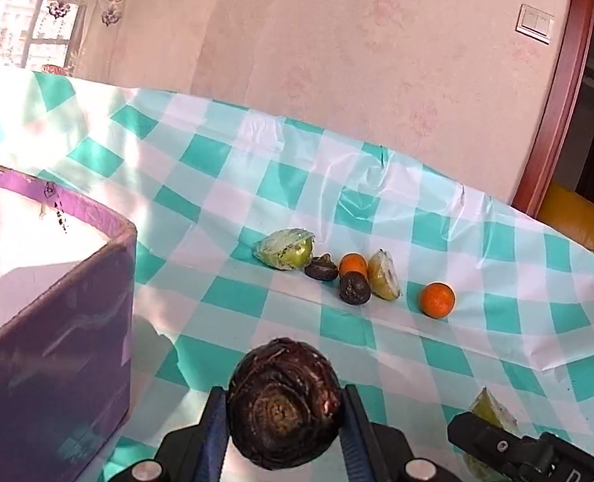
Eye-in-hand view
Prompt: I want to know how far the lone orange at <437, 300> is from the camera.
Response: 44.2 cm.

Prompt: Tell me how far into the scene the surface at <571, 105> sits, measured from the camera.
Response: 72.7 cm.

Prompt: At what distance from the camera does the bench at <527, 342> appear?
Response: 44.0 cm.

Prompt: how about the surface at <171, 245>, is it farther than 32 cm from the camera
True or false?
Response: True.

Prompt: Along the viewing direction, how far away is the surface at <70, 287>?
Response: 11.3 cm.

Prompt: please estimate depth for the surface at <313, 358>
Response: 10.8 cm.

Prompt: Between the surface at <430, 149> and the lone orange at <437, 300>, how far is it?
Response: 56.5 cm.

